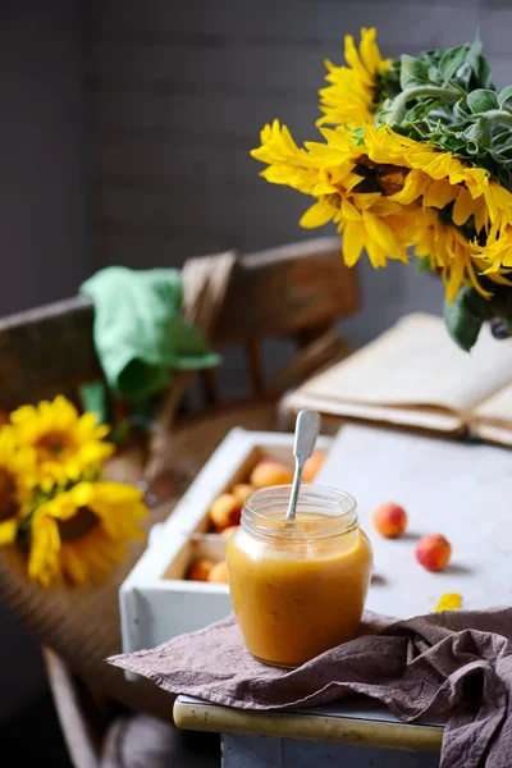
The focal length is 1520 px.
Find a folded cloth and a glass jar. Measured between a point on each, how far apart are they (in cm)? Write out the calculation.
Folded cloth: pixel (142, 329), depth ~ 150.2 cm
Glass jar: pixel (298, 574), depth ~ 89.4 cm
Difference in the image plane ~ 21.5 cm
Depth difference = 150.2 - 89.4 = 60.8 cm
Total distance = sqrt(difference in the image plane**2 + depth difference**2) = sqrt(21.5**2 + 60.8**2) = 64.5 cm
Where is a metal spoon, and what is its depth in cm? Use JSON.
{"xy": [302, 452], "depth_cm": 94.4}
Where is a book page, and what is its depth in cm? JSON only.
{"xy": [379, 414], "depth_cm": 130.1}
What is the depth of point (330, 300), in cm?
175.0
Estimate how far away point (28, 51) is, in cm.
197.0
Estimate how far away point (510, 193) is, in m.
0.91
